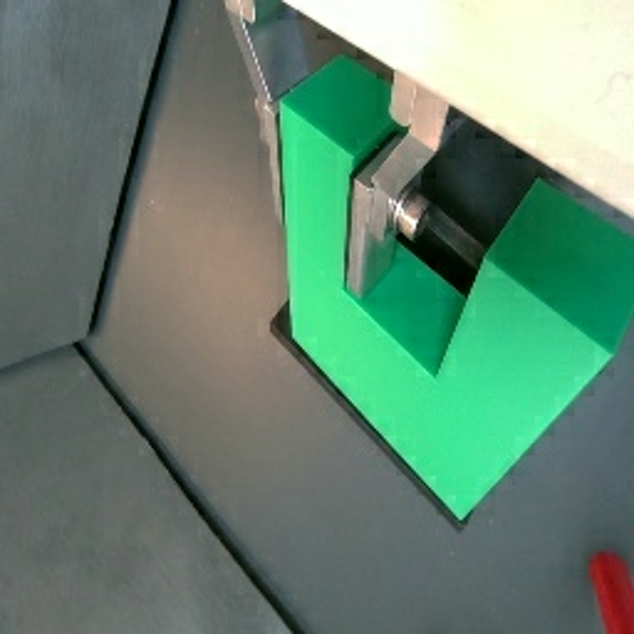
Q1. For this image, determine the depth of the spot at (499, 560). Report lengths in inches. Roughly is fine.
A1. ~8 inches

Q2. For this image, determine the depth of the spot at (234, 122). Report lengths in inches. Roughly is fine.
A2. ~9 inches

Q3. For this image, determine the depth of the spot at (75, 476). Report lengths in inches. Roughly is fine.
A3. ~12 inches

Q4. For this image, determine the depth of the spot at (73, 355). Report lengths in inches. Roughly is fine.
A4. ~13 inches

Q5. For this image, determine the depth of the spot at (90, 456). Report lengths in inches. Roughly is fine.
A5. ~12 inches

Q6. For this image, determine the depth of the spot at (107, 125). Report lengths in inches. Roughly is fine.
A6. ~10 inches

